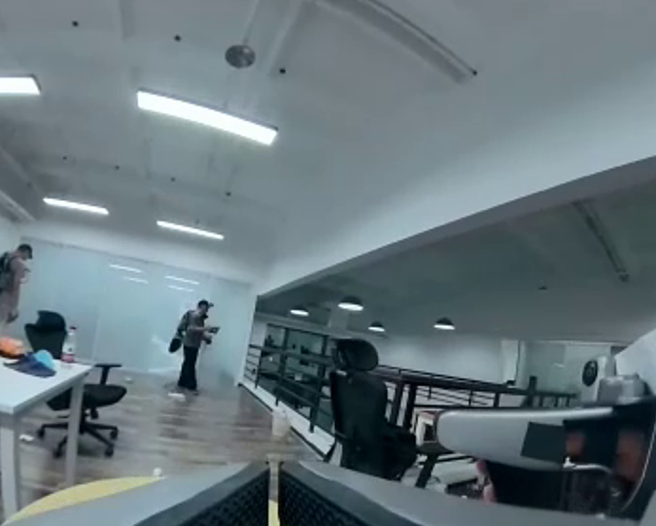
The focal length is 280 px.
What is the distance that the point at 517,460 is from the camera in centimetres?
11.8

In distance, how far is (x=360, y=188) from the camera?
3468 millimetres

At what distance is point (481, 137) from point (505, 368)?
7163 millimetres

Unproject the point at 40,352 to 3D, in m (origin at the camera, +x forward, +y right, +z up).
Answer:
(0.918, -1.394, -0.379)

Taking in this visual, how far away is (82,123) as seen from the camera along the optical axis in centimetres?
317.4

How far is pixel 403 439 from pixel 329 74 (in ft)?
10.388

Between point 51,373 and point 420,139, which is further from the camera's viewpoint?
point 420,139

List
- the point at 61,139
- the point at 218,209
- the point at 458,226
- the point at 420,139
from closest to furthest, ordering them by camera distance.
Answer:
1. the point at 458,226
2. the point at 420,139
3. the point at 61,139
4. the point at 218,209

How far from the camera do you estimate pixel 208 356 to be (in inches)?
213.68

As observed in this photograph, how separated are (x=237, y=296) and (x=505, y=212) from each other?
538.4 cm

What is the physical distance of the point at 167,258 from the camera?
5.517 meters

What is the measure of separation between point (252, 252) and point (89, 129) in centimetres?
404.7

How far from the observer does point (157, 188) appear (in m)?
5.041

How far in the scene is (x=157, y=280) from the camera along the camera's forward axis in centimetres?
531.3

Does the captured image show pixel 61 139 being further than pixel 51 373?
Yes

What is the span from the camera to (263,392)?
4.891m

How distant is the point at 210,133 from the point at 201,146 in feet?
1.215

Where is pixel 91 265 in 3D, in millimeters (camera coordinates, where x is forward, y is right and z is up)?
(4675, -4776, 147)

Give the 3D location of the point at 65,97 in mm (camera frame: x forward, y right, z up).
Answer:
(2651, -3239, 2408)

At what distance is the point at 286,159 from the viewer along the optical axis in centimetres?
417.9

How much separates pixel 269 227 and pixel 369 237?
12.866 ft

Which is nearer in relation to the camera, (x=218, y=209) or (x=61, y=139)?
(x=61, y=139)

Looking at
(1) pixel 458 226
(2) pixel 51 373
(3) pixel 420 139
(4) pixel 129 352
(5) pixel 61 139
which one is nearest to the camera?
(2) pixel 51 373
